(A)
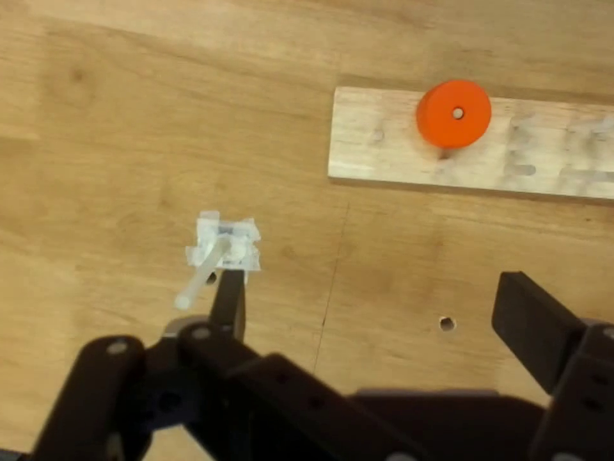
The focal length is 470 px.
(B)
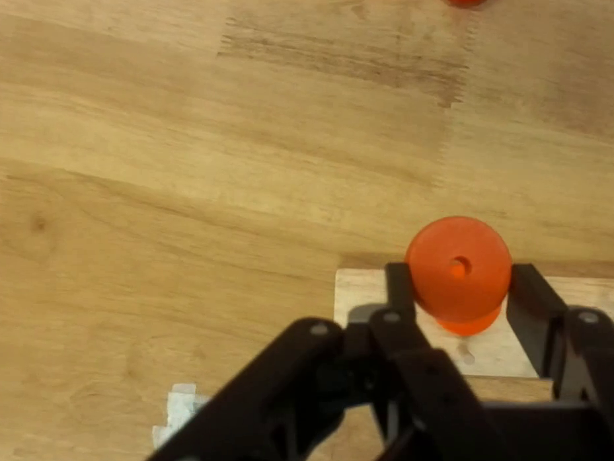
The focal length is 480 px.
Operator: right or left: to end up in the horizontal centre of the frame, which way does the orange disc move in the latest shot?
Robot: left
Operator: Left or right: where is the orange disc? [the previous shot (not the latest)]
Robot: right
